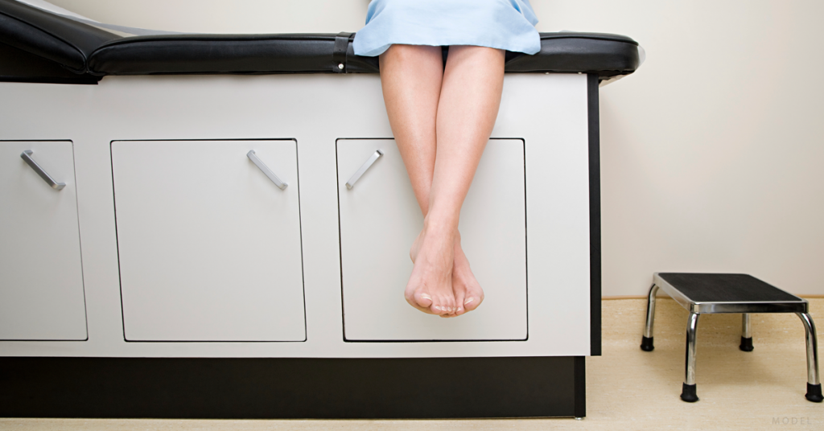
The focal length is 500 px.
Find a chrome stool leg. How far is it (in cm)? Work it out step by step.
Location: (690, 361)
Opposite edges: (688, 401), (692, 312)
Size in pixels = √((692 - 688)² + (401 - 312)²) = 89 px
Physical size ≈ 20.0 cm
Depth = focal length × physical size / size in pixels = 500 × 20.0 / 89 = 112.4 cm
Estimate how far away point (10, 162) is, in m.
1.05
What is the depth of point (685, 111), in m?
1.46
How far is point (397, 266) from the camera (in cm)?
104.5
